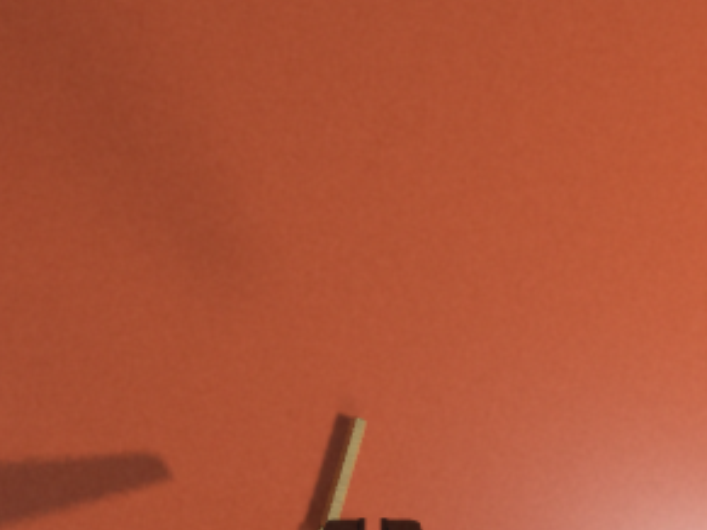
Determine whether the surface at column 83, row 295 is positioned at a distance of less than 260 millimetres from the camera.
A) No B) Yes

B

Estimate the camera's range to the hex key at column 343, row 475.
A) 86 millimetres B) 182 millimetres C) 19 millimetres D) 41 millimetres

B

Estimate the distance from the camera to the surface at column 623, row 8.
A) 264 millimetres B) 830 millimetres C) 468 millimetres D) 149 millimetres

A

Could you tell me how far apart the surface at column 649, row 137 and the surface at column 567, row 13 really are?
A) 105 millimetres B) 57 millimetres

B

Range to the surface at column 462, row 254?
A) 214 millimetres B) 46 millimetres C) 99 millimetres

A

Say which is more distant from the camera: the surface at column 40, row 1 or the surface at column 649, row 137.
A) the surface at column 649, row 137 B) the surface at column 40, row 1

A

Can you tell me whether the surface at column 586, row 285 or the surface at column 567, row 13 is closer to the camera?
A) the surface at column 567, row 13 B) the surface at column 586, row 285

B

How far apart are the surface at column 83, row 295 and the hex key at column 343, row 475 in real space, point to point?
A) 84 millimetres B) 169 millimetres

A

